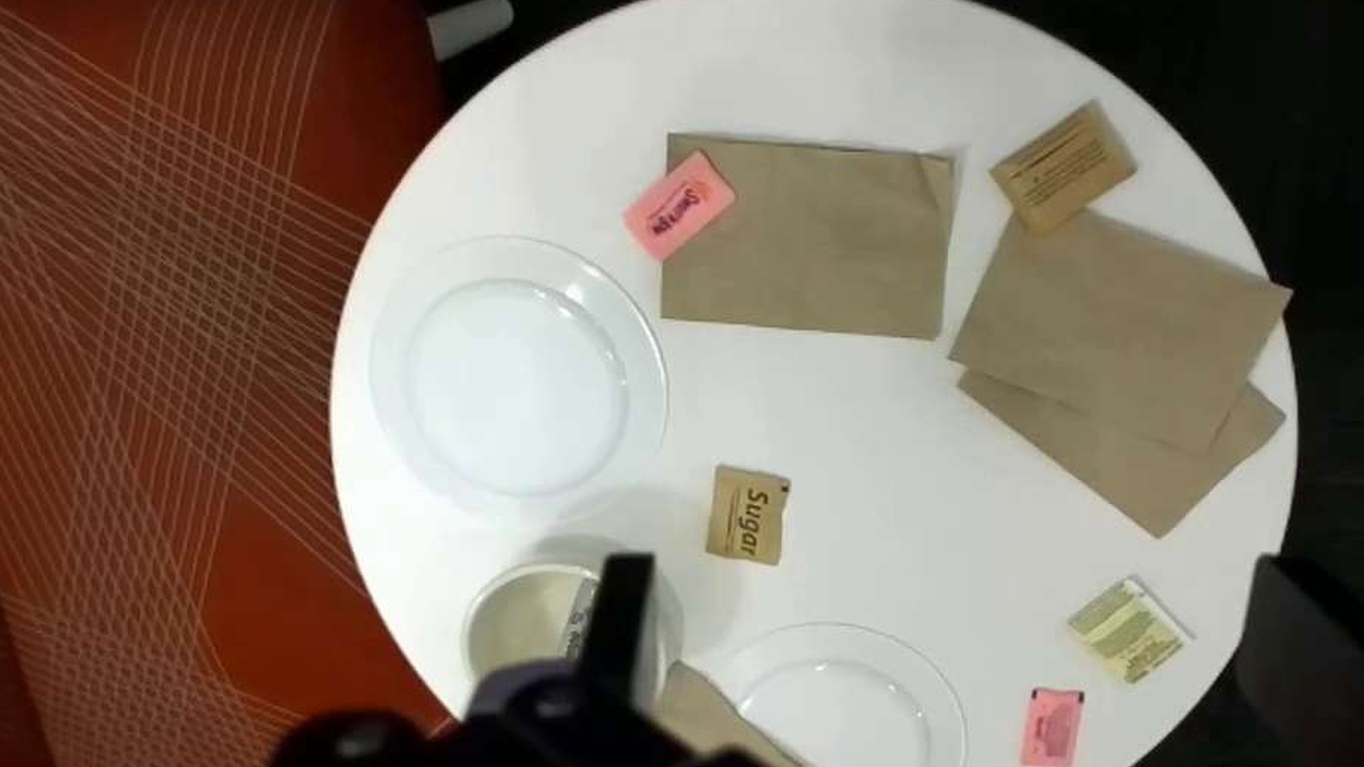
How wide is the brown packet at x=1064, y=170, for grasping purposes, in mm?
Around 47 mm, I'd say.

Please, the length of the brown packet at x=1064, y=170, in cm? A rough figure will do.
I'd put the brown packet at x=1064, y=170 at 7 cm.

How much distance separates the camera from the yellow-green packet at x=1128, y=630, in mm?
719 mm from the camera.

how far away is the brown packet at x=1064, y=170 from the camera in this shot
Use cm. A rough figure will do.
It's 60 cm away.

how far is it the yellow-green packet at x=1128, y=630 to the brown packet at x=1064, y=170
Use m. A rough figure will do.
They're about 0.31 m apart.

